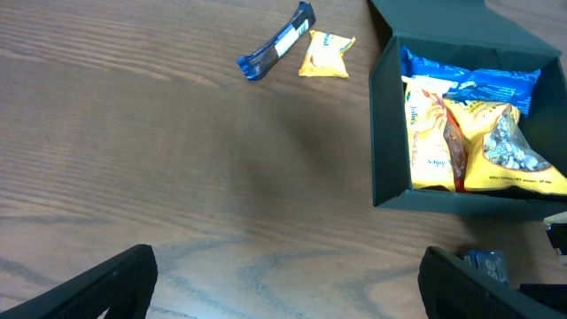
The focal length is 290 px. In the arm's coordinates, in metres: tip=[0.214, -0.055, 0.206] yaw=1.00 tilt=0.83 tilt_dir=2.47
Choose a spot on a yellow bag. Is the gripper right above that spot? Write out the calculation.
Yellow bag: pixel (505, 165)
Where the gripper would land: (262, 267)
Error right in the picture ≈ 0.250 m
Error up in the picture ≈ 0.101 m
Picture right, in the arm's axes = (cos(yaw), sin(yaw)) = (cos(1.00), sin(1.00)) = (0.540, 0.841)
Picture up, in the arm's axes = (-sin(yaw), cos(yaw)) = (-0.841, 0.540)
Move = error right × picture right + error up × picture up = 0.250 × (0.540, 0.841) + 0.101 × (-0.841, 0.540) = (0.050, 0.265) m
Target = tip + move = (0.214, -0.055) + (0.050, 0.265) = (0.264, 0.210) m
Distance to move = √(0.050² + 0.265²) = 0.270 m
Lined up (within 0.02 m)? 0.270 ≥ 0.02, so no
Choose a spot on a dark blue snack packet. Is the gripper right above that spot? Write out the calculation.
Dark blue snack packet: pixel (254, 63)
Where the gripper would land: (262, 267)
Error right in the picture ≈ -0.019 m
Error up in the picture ≈ 0.234 m
Picture right, in the arm's axes = (cos(yaw), sin(yaw)) = (cos(1.00), sin(1.00)) = (0.540, 0.841)
Picture up, in the arm's axes = (-sin(yaw), cos(yaw)) = (-0.841, 0.540)
Move = error right × picture right + error up × picture up = -0.019 × (0.540, 0.841) + 0.234 × (-0.841, 0.540) = (-0.207, 0.110) m
Target = tip + move = (0.214, -0.055) + (-0.207, 0.110) = (0.007, 0.055) m
Distance to move = √((-0.207)² + 0.110²) = 0.234 m
Lined up (within 0.02 m)? 0.234 ≥ 0.02, so no
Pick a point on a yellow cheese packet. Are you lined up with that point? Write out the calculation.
Yellow cheese packet: pixel (323, 63)
Where the gripper would land: (262, 267)
Error right in the picture ≈ 0.068 m
Error up in the picture ≈ 0.242 m
Picture right, in the arm's axes = (cos(yaw), sin(yaw)) = (cos(1.00), sin(1.00)) = (0.540, 0.841)
Picture up, in the arm's axes = (-sin(yaw), cos(yaw)) = (-0.841, 0.540)
Move = error right × picture right + error up × picture up = 0.068 × (0.540, 0.841) + 0.242 × (-0.841, 0.540) = (-0.167, 0.188) m
Target = tip + move = (0.214, -0.055) + (-0.167, 0.188) = (0.047, 0.133) m
Distance to move = √((-0.167)² + 0.188²) = 0.251 m
Lined up (within 0.02 m)? 0.251 ≥ 0.02, so no
